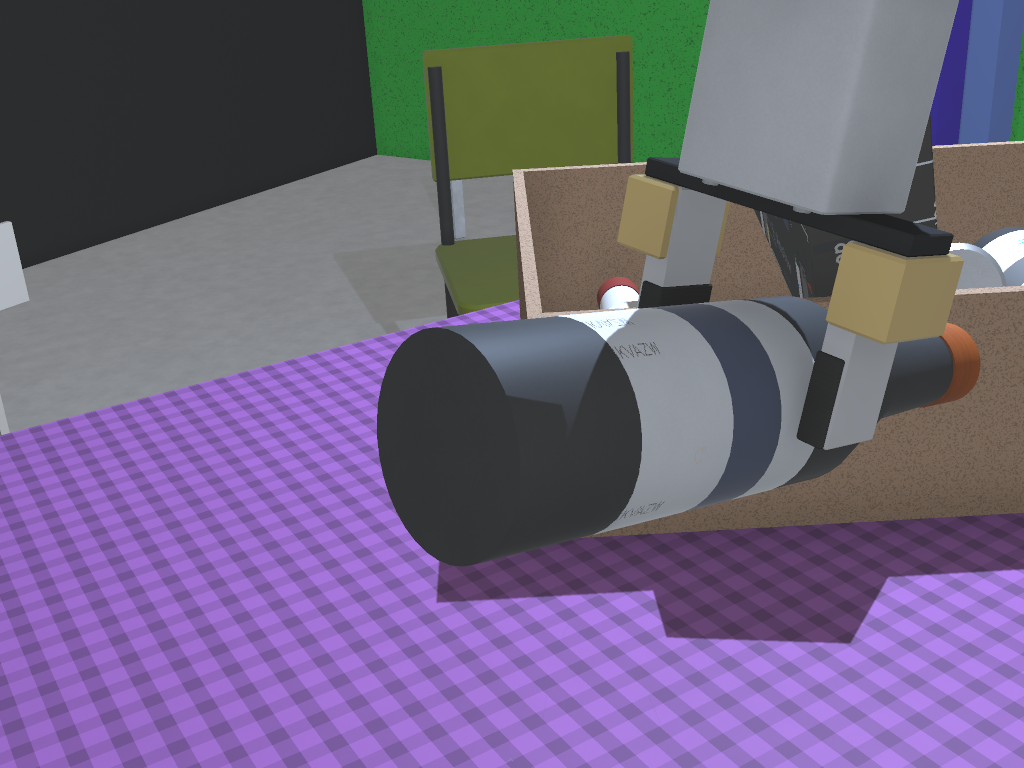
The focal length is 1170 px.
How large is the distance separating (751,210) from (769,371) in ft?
1.723

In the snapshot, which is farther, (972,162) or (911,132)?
(972,162)

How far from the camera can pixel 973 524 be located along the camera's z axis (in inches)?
23.13

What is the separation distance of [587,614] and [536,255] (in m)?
0.364

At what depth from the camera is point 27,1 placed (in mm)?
3847

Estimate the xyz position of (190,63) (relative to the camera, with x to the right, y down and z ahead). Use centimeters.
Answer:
(-121.6, -121.2, 443.1)

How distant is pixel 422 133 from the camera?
5.192 m

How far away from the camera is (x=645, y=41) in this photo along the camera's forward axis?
14.474 ft

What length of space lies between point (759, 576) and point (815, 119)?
0.296 m

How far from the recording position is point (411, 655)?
513mm

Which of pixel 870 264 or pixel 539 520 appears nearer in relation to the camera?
pixel 539 520

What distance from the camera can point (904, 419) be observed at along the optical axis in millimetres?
573

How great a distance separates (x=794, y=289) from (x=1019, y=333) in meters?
0.134

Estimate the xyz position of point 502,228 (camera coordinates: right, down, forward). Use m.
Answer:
(-0.034, -0.553, 4.170)

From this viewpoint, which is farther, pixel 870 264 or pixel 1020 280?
pixel 1020 280

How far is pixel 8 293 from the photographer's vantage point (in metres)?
2.028

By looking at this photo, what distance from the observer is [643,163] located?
81.9 cm
